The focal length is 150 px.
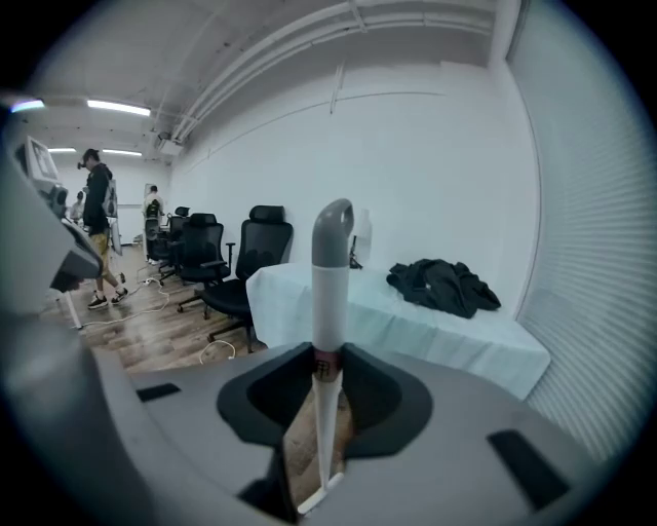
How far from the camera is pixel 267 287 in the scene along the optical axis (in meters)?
0.666

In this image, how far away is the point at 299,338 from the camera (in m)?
0.611

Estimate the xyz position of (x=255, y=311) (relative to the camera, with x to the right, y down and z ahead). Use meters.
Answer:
(-0.379, 0.237, 0.725)

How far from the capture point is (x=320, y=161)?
1.099 meters

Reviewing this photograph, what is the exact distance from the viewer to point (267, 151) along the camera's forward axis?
134.0 centimetres

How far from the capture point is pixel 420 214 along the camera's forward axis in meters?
0.848

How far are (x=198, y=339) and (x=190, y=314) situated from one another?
45.6 centimetres

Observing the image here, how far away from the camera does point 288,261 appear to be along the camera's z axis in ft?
4.454

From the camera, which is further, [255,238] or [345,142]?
[255,238]

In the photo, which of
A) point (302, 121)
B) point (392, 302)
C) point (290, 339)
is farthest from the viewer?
point (302, 121)

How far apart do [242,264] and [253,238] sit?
0.257 meters

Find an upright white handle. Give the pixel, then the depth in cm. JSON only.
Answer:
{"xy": [329, 309], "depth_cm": 9.4}

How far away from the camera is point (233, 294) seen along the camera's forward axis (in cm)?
105.2

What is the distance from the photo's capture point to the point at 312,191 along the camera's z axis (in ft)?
3.821

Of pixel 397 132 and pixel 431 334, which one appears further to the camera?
pixel 397 132

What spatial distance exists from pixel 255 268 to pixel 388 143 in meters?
1.446

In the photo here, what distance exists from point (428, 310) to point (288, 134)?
1.750 m

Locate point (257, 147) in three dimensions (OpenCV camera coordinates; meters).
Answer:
(-0.816, -1.321, 1.401)
